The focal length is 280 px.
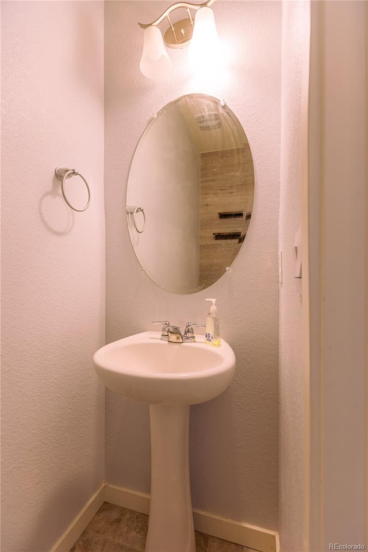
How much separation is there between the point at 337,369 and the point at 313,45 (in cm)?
48

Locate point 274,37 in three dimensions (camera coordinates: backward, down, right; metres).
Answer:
(-1.10, -0.94, 0.36)

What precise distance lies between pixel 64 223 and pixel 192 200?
54 centimetres

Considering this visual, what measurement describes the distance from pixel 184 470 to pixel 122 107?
1.58m

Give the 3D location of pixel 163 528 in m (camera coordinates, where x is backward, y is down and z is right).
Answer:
(-1.01, 0.91, -0.07)

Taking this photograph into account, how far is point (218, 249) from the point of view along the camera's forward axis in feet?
3.90

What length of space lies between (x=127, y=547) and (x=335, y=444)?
1.15 m

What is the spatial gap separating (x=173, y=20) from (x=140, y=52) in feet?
0.63

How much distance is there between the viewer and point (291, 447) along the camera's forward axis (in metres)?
0.69

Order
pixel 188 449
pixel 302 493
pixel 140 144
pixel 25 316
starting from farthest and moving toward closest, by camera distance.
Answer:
pixel 140 144 > pixel 188 449 > pixel 25 316 > pixel 302 493

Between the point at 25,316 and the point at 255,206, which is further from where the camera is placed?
the point at 255,206

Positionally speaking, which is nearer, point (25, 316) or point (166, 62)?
point (25, 316)

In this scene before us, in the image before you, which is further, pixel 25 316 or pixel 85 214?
pixel 85 214

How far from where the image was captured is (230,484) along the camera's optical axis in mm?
1146

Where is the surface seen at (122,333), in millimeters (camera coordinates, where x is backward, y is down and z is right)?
(-1324, 275, -291)

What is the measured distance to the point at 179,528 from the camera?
1007 mm

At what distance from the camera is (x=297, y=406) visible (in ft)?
1.97

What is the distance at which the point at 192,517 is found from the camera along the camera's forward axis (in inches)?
44.9

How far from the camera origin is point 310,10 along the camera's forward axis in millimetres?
422

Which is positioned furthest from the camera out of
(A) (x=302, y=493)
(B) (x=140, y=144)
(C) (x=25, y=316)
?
(B) (x=140, y=144)

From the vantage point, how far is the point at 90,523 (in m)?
1.20

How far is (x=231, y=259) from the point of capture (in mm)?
1167

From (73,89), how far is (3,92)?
38 centimetres
